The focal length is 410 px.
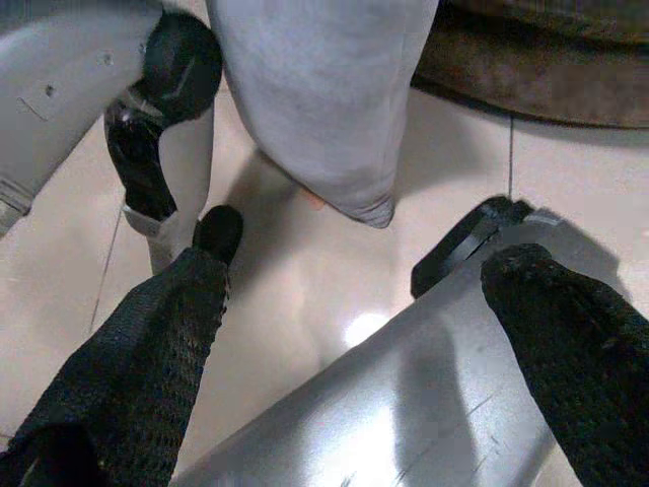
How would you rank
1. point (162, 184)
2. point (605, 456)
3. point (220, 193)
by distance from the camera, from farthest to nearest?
1. point (220, 193)
2. point (162, 184)
3. point (605, 456)

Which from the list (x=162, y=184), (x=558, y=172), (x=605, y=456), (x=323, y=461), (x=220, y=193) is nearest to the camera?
(x=605, y=456)

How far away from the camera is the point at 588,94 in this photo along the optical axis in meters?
0.411

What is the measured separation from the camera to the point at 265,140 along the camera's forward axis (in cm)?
41.6

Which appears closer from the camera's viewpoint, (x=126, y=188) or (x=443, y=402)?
(x=443, y=402)

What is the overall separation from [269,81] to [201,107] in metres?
0.074

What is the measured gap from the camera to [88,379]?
6.0cm

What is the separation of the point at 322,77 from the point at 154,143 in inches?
6.17

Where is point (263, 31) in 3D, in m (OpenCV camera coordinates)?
(-0.044, -0.142, 0.277)

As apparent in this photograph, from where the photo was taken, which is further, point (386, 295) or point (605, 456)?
point (386, 295)

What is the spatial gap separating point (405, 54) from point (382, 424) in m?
0.248

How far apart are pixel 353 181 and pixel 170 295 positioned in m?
0.368

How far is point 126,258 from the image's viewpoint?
63.4 centimetres

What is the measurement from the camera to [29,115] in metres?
0.233

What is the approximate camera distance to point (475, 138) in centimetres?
54.8

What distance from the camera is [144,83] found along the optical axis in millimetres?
307

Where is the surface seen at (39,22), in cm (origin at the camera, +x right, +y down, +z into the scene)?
(-16.1, -12.1, 22.6)

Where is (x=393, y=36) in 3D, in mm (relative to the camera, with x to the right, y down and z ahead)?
(42, -130, 260)

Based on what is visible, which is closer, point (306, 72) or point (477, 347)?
point (477, 347)

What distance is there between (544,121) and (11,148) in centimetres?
55.6

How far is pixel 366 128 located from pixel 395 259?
0.783 feet

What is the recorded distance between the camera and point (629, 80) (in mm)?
373

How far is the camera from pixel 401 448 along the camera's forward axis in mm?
115
